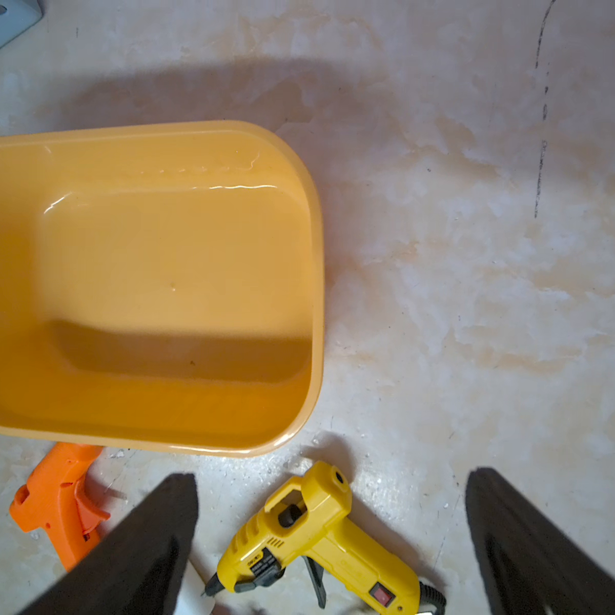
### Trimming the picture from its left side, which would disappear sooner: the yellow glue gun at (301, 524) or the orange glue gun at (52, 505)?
the orange glue gun

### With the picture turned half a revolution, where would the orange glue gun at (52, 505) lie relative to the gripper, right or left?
right

